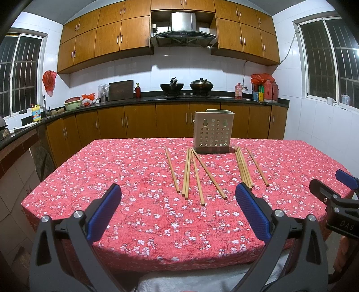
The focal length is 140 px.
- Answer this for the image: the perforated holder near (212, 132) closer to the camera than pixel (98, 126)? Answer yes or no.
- Yes.
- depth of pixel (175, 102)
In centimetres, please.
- 148 cm.
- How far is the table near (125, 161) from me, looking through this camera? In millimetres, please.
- 412 mm.
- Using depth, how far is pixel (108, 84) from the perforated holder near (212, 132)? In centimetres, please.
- 203 cm.
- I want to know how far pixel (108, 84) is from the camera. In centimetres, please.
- 180 cm.
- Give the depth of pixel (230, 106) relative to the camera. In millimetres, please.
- 1533 mm.
